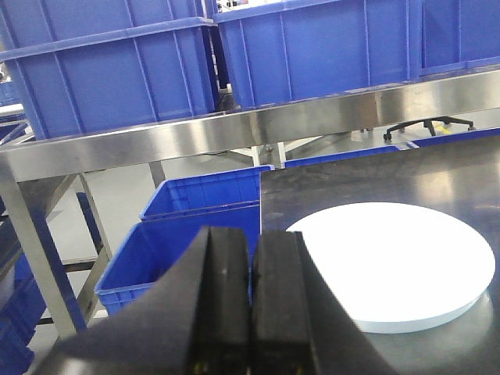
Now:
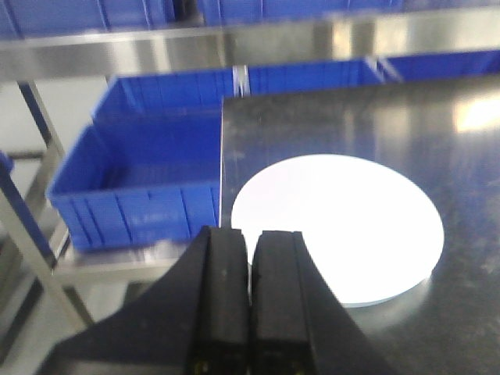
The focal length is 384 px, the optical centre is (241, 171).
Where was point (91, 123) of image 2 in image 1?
[139, 222]
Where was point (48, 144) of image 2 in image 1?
[100, 252]
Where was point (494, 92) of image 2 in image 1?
out of view
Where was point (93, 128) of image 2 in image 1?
[140, 226]
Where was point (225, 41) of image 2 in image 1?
[258, 118]
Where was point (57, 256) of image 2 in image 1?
hidden
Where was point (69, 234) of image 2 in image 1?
hidden
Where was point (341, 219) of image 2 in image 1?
[385, 259]
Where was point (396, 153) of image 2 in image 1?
[436, 200]
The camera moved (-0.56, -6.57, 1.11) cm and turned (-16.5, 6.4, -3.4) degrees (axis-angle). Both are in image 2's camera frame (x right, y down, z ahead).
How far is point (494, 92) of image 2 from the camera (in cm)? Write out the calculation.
In image 1: out of view, so can't triangulate
Estimated depth ≈ 55.4 cm
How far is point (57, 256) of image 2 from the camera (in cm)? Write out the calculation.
In image 1: hidden, so can't triangulate
Estimated depth ≈ 93.8 cm
